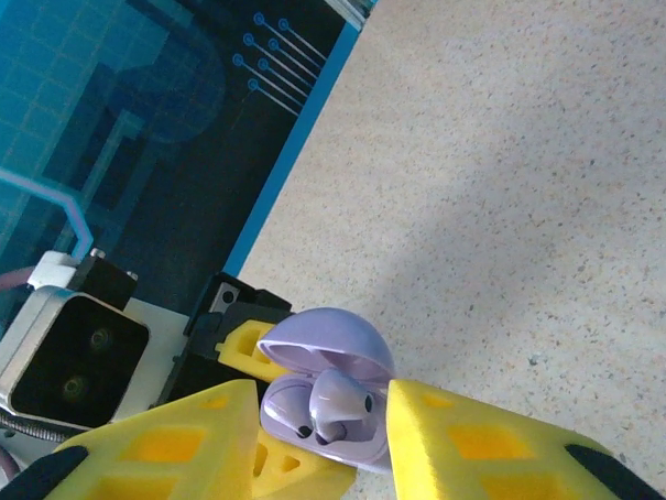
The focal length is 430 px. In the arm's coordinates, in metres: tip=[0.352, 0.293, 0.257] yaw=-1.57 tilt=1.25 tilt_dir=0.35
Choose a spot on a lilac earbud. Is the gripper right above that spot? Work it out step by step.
Lilac earbud: pixel (339, 398)
Spot straight below the gripper: (654, 495)
Error right in the picture ≈ -0.010 m
Error up in the picture ≈ 0.006 m
Picture right, in the arm's axes = (cos(yaw), sin(yaw)) = (cos(-1.57), sin(-1.57)) = (0.001, -1.000)
Picture up, in the arm's axes = (-sin(yaw), cos(yaw)) = (1.000, 0.001)
Move = error right * picture right + error up * picture up = -0.010 * (0.001, -1.000) + 0.006 * (1.000, 0.001) = (0.006, 0.010) m
Goal = tip + move = (0.352, 0.293) + (0.006, 0.010) = (0.358, 0.303) m
Length of the move = sqrt(0.006^2 + 0.010^2) = 0.012 m
Lined up (within 0.02 m)? 0.012 < 0.02, so yes
